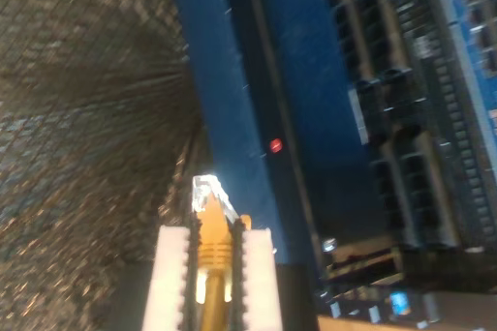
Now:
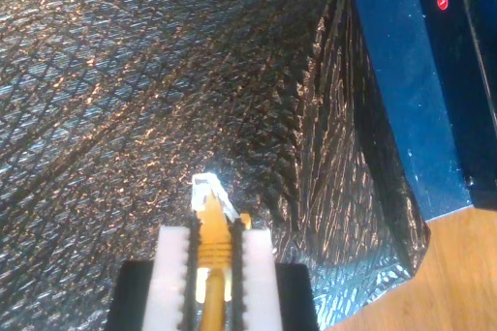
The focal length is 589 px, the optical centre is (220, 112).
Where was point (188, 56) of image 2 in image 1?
[70, 181]
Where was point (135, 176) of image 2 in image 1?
[15, 283]
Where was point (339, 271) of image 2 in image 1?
out of view
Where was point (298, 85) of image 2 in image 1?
[161, 207]
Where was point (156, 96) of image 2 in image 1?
[40, 213]
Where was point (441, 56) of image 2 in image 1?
[276, 188]
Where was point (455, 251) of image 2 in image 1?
out of view
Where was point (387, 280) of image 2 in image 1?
out of view
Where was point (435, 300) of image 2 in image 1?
out of view
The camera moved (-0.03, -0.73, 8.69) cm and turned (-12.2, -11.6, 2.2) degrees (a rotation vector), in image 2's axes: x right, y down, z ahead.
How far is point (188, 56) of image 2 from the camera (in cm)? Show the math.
Match in image 1: (70, 181)
Lens distortion: small
With the camera's turn undone = (70, 181) rotated by (12.2, 11.6, -2.2) degrees = (193, 58)
Shift in x = 193 - 188 = 5 px, too small to triangulate
Depth by eye: about 33.4 cm
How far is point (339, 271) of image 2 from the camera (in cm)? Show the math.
Match in image 1: out of view, so can't triangulate
Depth by eye: about 35.0 cm
